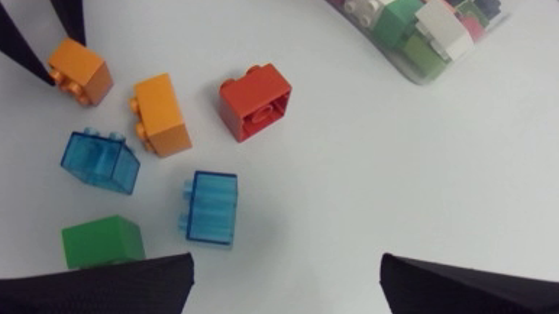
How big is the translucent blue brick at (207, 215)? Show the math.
True size ≈ 3.1 cm
Opposite edges: (204, 243), (213, 172)
Apparent size = √((213 - 204)² + (243 - 172)²) = 72 px
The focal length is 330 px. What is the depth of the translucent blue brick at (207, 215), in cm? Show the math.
Depth = focal length × true size / apparent size = 330 × 3.1 / 72 = 14.2 cm
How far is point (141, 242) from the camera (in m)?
0.155
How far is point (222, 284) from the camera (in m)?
0.158
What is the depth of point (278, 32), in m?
0.208
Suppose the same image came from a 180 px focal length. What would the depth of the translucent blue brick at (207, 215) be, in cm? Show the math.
Depth = focal length × true size / apparent size = 180 × 3.1 / 72 = 7.8 cm
